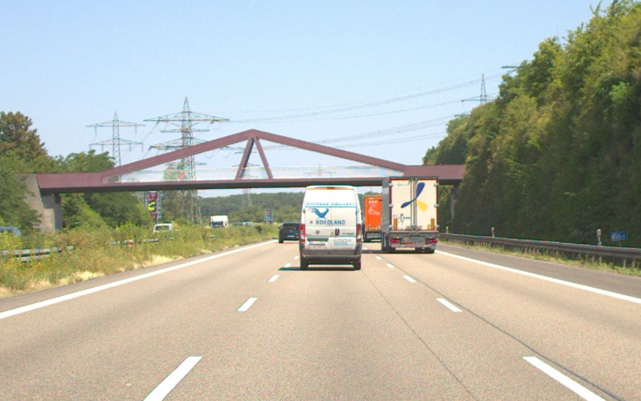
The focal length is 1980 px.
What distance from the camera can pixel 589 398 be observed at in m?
17.0

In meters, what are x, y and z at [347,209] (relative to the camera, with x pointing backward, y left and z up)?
(-63.14, -0.87, -0.29)

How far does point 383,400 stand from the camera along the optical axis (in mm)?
16889

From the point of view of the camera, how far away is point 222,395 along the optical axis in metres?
17.3

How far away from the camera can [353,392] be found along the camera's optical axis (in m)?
17.7

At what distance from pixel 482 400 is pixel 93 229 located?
46.9m

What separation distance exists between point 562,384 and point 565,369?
1.94 meters

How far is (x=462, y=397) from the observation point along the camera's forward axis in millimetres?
17234

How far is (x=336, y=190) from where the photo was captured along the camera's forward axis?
207 feet

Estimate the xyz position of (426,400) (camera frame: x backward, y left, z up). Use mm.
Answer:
(-16921, -908, -1698)

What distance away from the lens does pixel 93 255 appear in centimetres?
5757

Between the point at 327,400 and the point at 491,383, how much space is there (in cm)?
236

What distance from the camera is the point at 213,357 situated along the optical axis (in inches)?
864

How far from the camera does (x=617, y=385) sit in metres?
18.5

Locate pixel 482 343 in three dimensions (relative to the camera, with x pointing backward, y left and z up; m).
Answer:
(-24.71, -2.02, -1.78)

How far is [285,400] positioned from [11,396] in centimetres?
238
